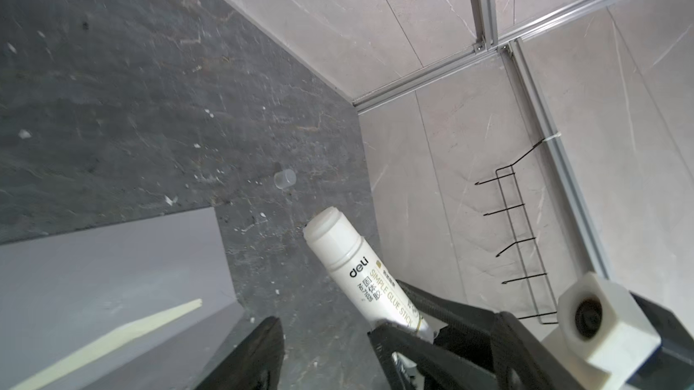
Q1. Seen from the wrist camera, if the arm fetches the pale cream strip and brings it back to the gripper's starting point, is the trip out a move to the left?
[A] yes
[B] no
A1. A

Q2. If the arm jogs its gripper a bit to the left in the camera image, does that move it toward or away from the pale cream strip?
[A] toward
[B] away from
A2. A

